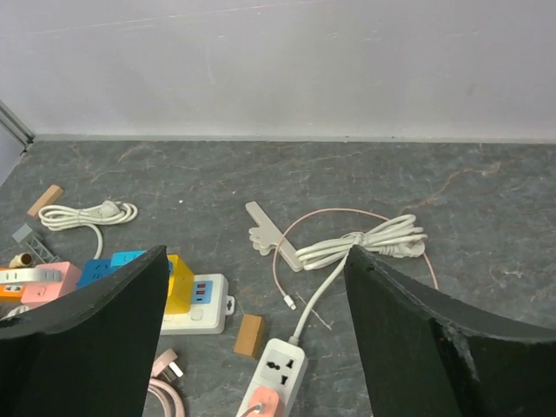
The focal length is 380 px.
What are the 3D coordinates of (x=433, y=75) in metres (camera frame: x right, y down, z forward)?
(0.227, -0.196, 0.560)

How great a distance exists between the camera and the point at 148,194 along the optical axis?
688 mm

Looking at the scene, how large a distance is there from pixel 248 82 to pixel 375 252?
0.352m

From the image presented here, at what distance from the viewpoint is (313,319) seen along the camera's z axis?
1.625ft

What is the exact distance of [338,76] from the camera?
1.953 ft

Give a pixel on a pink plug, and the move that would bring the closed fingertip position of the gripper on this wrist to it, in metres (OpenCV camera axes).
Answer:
[263, 401], offset (-0.006, 0.180, 0.231)

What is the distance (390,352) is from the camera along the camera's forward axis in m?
0.099

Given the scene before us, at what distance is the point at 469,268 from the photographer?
49.5 cm

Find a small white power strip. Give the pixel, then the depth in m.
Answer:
[281, 363], 0.441 m

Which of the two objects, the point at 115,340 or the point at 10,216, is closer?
the point at 115,340

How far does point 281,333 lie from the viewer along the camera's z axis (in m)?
0.493

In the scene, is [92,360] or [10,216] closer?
[92,360]

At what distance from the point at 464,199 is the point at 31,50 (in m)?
0.805

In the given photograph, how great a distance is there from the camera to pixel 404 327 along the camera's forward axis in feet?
0.295

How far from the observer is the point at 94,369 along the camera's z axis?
81 millimetres

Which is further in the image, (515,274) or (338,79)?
(338,79)

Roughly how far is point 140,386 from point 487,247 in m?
0.508

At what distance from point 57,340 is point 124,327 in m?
0.034

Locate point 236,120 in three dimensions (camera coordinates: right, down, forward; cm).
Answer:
(-7.9, -16.9, 71.7)
